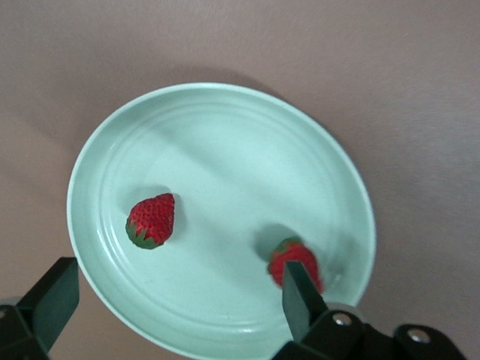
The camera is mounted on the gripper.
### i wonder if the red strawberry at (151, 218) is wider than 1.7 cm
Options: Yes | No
Yes

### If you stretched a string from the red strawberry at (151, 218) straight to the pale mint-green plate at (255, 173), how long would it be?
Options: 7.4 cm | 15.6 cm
7.4 cm

